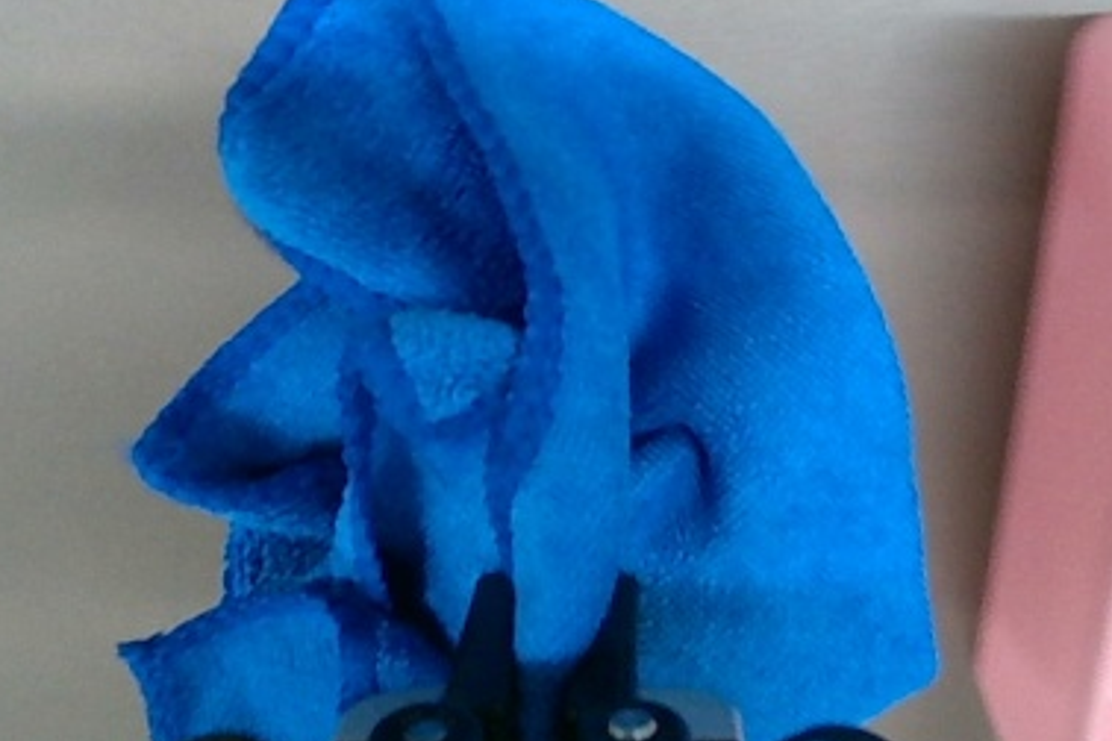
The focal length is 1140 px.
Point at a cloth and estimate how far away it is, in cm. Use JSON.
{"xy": [575, 348], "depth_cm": 15.6}
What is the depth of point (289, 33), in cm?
17.6
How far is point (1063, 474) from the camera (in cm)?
30.3
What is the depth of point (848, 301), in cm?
17.4
